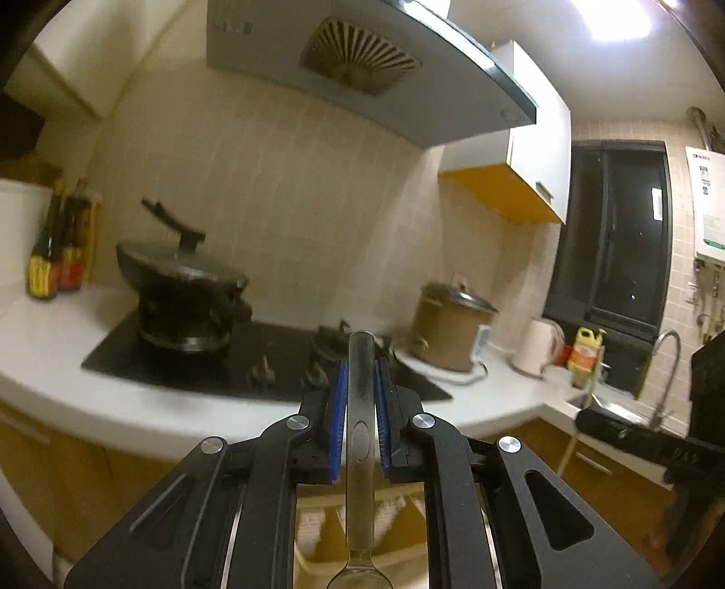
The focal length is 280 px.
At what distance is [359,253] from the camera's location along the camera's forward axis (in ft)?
3.17

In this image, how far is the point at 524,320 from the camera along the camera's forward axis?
1.23 m

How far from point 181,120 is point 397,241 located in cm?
88.0

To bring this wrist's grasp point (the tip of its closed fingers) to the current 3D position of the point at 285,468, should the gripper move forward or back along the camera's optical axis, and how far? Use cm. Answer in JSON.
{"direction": "back", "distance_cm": 6.8}

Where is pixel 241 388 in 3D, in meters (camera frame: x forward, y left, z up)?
(0.395, 0.191, -0.140)

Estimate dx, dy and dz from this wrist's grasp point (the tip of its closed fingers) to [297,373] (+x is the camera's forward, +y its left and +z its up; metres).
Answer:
(0.386, 0.125, -0.107)

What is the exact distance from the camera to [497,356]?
121.3cm

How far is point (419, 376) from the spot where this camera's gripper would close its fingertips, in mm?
591

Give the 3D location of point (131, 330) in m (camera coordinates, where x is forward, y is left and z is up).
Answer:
(0.412, 0.458, -0.061)

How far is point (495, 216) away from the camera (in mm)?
1244

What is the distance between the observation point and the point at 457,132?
2.570ft

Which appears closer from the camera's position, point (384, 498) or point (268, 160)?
point (384, 498)

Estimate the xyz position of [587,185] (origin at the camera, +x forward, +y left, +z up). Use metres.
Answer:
(1.226, -1.426, 0.723)

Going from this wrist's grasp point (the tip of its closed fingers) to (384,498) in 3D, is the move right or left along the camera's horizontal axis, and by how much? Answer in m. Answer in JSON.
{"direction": "right", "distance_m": 0.022}

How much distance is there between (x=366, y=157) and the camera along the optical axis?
893 mm

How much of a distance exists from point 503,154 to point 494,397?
0.76 m

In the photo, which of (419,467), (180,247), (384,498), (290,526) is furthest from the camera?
(180,247)

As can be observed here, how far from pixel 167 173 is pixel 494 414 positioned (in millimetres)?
1096

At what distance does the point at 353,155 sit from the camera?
34.28 inches

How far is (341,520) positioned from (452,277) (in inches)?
44.21

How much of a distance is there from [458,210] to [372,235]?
0.45 metres

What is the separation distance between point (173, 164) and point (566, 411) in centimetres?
141.6

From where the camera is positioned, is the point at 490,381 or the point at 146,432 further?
the point at 490,381

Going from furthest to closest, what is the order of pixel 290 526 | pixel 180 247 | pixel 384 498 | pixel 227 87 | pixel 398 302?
pixel 398 302 > pixel 227 87 > pixel 180 247 > pixel 384 498 > pixel 290 526

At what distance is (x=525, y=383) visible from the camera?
86.3cm

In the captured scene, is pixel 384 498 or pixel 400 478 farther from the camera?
pixel 384 498

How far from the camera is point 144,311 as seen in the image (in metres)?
0.47
